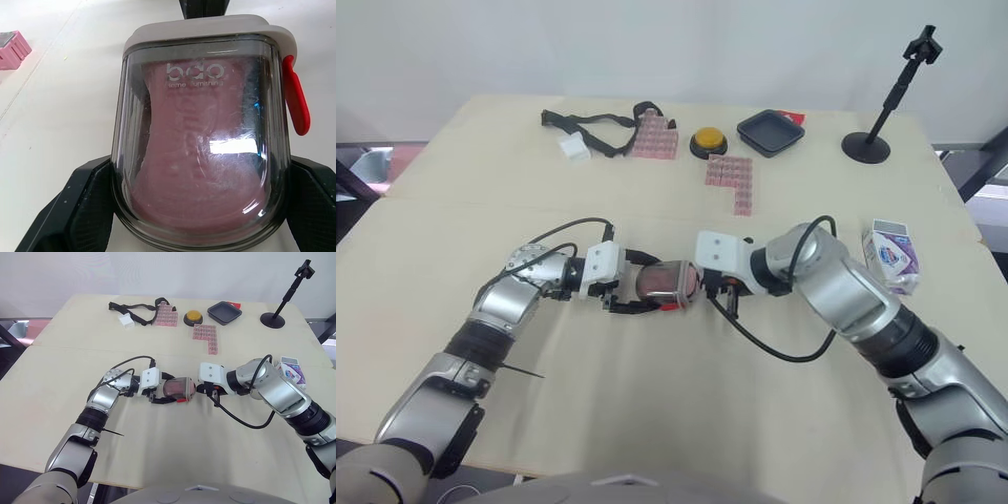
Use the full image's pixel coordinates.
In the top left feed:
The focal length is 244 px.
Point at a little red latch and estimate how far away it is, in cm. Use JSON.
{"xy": [296, 99], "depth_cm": 9.6}
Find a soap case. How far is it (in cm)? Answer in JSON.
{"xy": [200, 136], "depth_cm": 8.4}
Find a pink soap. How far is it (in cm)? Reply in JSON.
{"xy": [194, 160], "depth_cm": 8.1}
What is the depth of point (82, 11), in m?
0.267
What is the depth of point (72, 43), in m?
0.230
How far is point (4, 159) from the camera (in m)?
0.152
